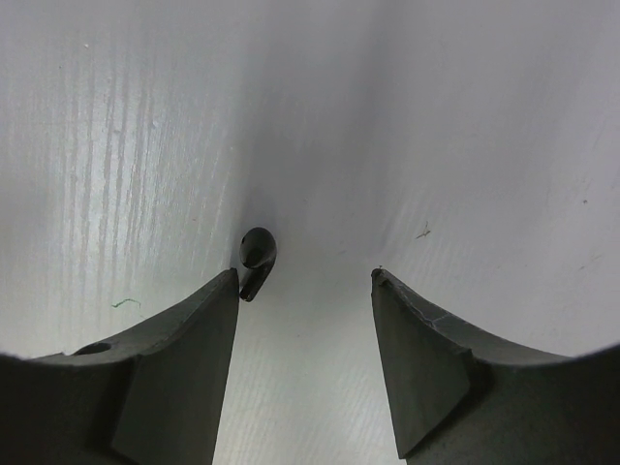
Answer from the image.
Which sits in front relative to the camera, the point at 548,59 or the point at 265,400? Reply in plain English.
Of the point at 548,59 and the point at 265,400, nearest the camera position is the point at 548,59.

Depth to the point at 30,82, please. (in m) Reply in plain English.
In this image, the depth of the point at 30,82 is roughly 0.12 m.

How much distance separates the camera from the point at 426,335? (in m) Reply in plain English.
In camera coordinates, the point at 426,335 has a depth of 0.08 m.

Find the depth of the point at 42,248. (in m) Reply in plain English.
The point at 42,248 appears at a camera distance of 0.14 m.

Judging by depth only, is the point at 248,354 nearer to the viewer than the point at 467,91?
No.

